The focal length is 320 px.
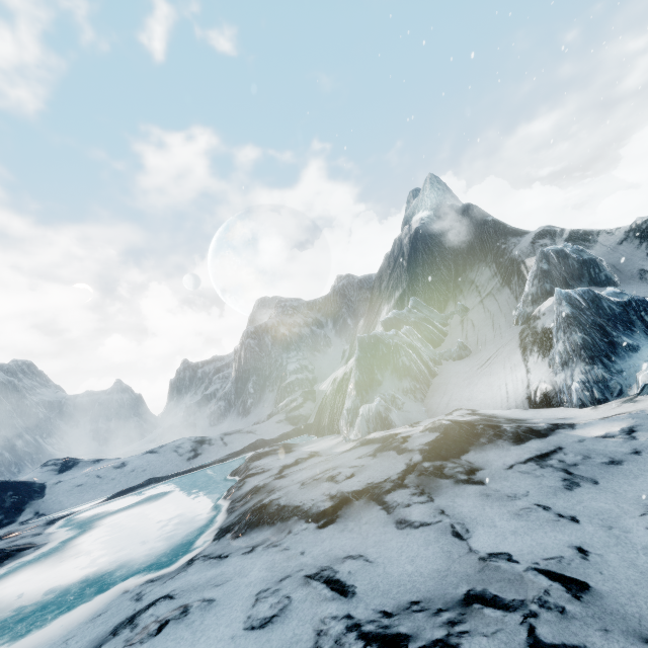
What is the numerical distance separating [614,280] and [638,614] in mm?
26894

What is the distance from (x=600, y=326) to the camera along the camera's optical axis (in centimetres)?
1709

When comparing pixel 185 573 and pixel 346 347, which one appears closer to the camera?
pixel 185 573

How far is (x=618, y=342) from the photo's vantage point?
1608 cm

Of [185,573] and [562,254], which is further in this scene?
[562,254]

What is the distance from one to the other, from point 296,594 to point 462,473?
5.65 meters

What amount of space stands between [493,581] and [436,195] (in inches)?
2209

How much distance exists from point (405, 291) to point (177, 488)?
32111 millimetres

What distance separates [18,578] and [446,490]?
17.6 m

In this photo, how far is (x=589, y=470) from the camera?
8.05 metres

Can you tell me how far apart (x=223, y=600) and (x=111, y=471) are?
33.5 meters

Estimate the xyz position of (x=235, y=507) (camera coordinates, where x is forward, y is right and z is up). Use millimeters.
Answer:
(13781, -3768, -7817)

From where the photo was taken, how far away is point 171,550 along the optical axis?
467 inches

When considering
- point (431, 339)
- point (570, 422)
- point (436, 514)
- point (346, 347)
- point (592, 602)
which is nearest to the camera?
point (592, 602)

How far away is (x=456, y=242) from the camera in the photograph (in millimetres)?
43875

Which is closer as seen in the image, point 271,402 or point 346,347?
point 346,347

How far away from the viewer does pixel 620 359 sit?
1538 centimetres

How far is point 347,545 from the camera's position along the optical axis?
7473 millimetres

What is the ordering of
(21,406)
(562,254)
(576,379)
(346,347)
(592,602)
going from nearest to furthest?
1. (592,602)
2. (576,379)
3. (562,254)
4. (346,347)
5. (21,406)

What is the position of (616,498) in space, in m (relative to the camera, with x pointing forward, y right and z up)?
(6.60, 5.95, -3.56)

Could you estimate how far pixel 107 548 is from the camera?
563 inches

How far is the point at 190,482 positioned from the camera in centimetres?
2572

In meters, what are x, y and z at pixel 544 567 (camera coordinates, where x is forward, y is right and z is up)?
(4.94, 3.36, -3.71)
